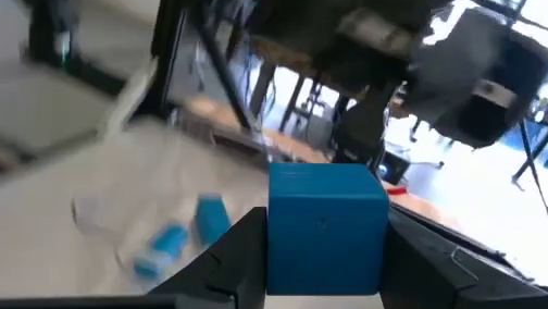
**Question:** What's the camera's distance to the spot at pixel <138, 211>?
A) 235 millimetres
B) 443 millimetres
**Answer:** B

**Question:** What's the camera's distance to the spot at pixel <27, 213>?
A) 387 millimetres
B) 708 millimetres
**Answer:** A

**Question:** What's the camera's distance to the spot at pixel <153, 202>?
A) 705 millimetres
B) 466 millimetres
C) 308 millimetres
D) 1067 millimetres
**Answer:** B

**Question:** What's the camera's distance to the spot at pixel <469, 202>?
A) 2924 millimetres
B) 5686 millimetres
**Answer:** A

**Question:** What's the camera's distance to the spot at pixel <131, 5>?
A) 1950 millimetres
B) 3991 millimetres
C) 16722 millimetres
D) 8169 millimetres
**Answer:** B

